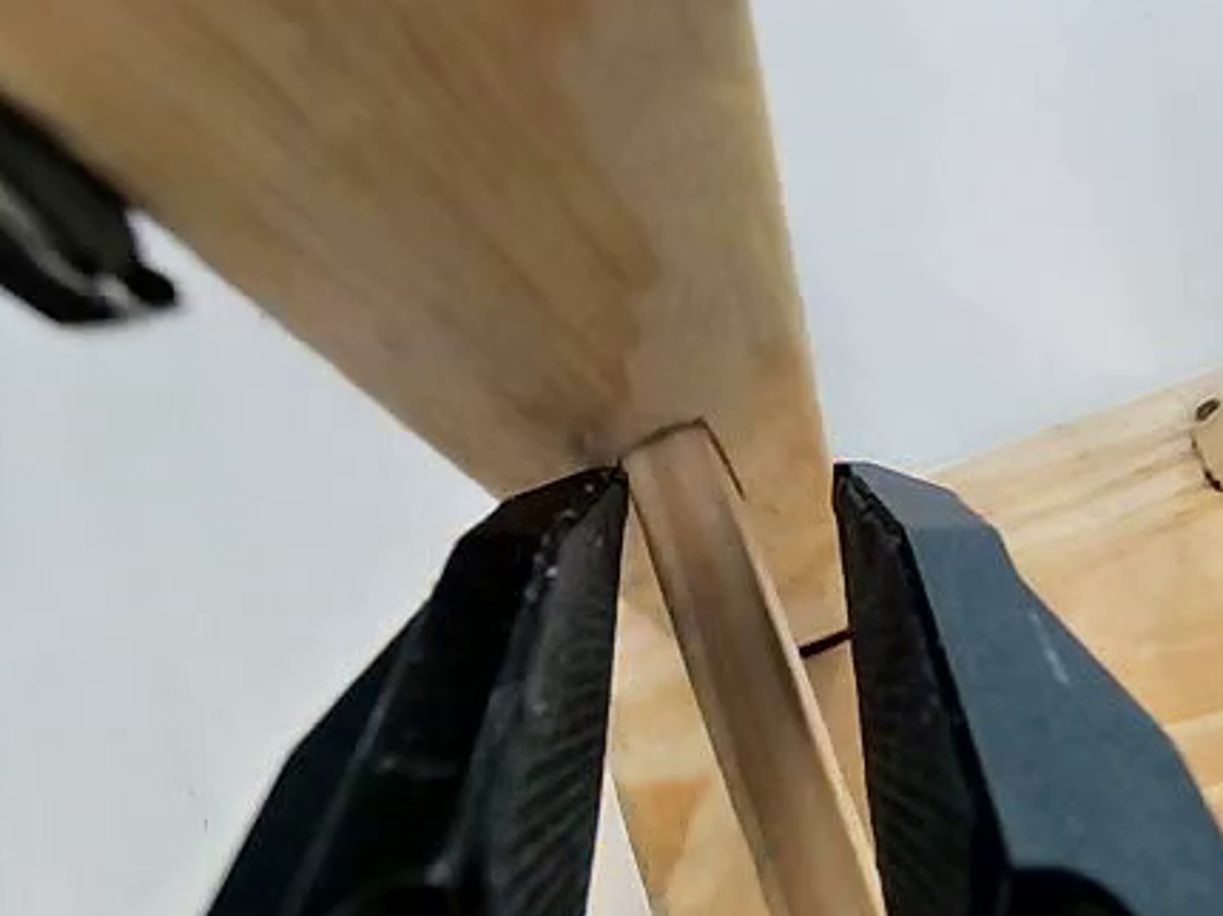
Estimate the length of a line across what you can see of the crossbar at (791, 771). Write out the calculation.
Physical span ~ 1.3 cm
Endpoints: (729, 792), (834, 757)
Span in the image = sqrt((834 - 729)**2 + (792 - 757)**2) = 111 px
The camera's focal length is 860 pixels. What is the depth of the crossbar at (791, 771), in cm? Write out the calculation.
Depth = focal length * physical span / span in the image = 860 * 1.3 / 111 = 10.1 cm
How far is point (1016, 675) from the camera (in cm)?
6.2
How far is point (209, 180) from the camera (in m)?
0.06
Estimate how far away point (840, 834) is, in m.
0.10
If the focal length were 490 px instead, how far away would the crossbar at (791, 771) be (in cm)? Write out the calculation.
Depth = focal length * physical span / span in the image = 490 * 1.3 / 111 = 5.7 cm
